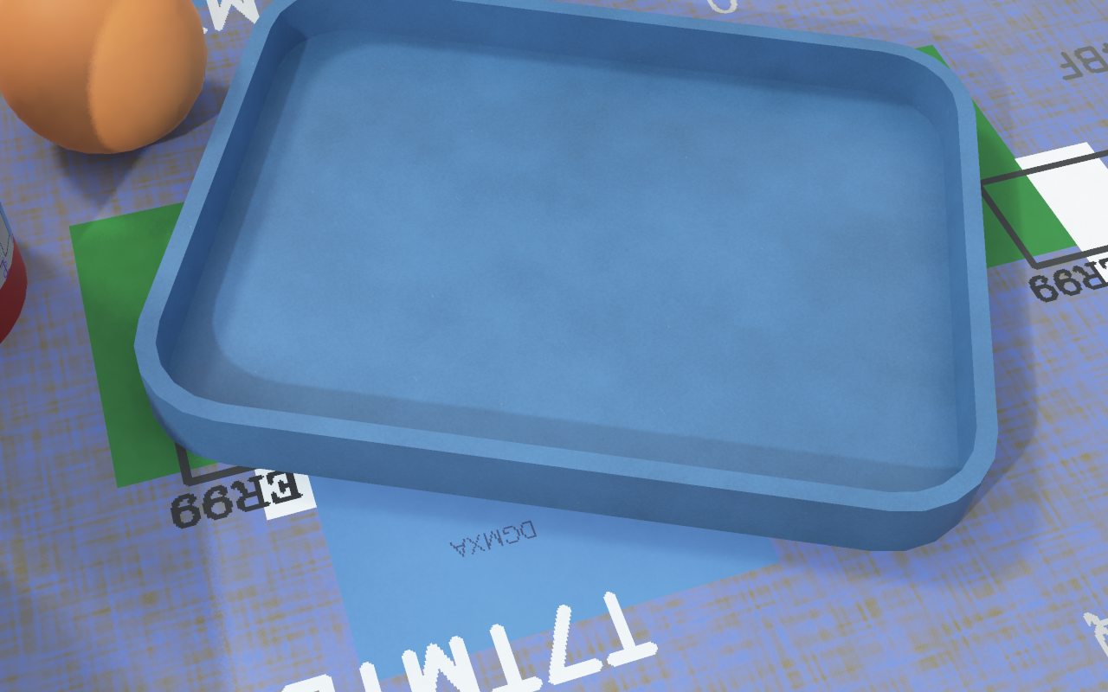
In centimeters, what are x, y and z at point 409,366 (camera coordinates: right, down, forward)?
(-3.9, 0.5, 38.0)

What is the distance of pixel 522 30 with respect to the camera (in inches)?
17.77

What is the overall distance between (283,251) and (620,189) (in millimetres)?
100

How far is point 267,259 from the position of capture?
40.0 centimetres

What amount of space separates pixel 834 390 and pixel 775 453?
2.7 cm

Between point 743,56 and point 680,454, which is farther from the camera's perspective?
point 743,56

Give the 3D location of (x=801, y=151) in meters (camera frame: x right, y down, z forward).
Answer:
(0.076, -0.060, 0.435)

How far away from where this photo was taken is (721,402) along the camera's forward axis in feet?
1.238

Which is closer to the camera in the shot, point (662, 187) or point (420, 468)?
point (420, 468)

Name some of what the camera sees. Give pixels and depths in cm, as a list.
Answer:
- tray (588, 269): 40.3 cm

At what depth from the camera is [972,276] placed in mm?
386

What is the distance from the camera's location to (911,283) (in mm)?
405

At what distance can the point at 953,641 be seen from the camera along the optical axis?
0.342 m

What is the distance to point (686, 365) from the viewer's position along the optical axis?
384 mm

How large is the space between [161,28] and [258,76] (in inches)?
1.56

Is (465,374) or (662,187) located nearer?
(465,374)

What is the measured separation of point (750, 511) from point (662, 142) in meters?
0.136

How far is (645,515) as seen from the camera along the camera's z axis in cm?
35.6
